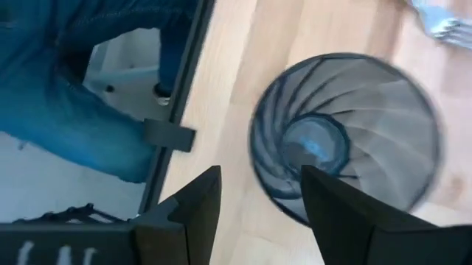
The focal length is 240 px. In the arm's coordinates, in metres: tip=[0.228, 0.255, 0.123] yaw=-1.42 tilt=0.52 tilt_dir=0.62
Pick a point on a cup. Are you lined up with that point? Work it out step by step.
Cup: at (346, 136)
Spot straight below the gripper: (280, 165)
Error right in the image ≈ 0.061 m
Error up in the image ≈ 0.027 m
Image right, in the arm's axes = (cos(yaw), sin(yaw)) = (cos(-1.42), sin(-1.42)) = (0.150, -0.989)
Image up, in the arm's axes = (-sin(yaw), cos(yaw)) = (0.989, 0.150)
Move = error right × image right + error up × image up = 0.061 × (0.150, -0.989) + 0.027 × (0.989, 0.150) = (0.036, -0.056) m
Target = tip + move = (0.228, 0.255) + (0.036, -0.056) = (0.264, 0.199) m
Distance to move = √(0.036² + (-0.056)²) = 0.067 m
Lined up (within 0.02 m)? 0.067 ≥ 0.02, so no
